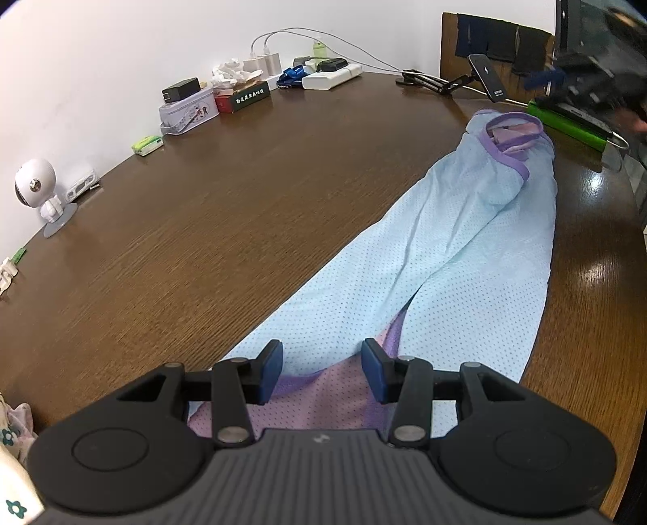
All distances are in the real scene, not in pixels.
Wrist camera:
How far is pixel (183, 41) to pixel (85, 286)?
From pixel (183, 41) to pixel (85, 286) it is 53.3cm.
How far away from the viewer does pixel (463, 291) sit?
From the viewpoint of this photo, pixel (463, 291) is 18.2cm away.
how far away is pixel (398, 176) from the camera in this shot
The camera sees pixel (398, 176) at a depth of 28.2cm.
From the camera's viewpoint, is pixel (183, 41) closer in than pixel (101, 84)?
No
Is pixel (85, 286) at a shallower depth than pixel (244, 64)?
Yes
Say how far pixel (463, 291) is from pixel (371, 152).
Pixel (371, 152) lies at a distance from pixel (463, 291) of about 20.8cm.
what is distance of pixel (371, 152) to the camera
The camera is separated from pixel (371, 152) by 32.3cm.
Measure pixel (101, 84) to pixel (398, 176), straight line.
Taking depth into account, pixel (101, 84) and pixel (398, 176) are 55.3cm apart.
